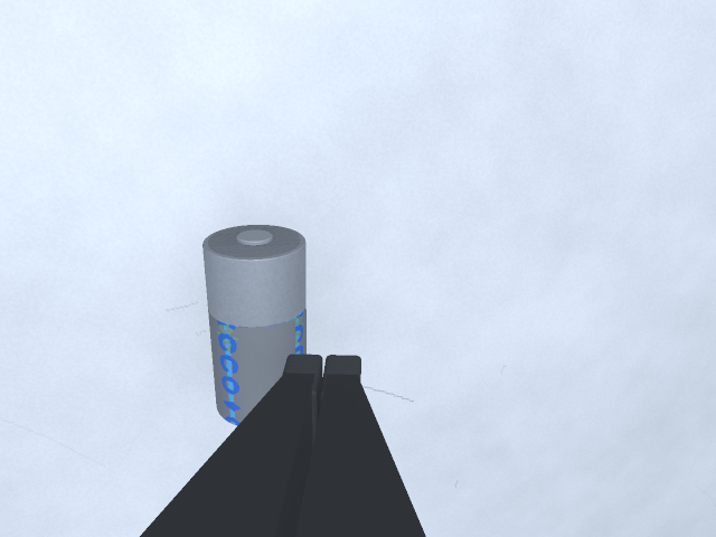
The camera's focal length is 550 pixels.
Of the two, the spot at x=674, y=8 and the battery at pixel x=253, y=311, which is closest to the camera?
The battery at pixel x=253, y=311 is closer to the camera.
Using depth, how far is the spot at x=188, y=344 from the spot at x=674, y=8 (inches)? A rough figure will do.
Approximately 7 inches.
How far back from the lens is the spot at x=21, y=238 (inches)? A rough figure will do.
I'd say 5 inches.
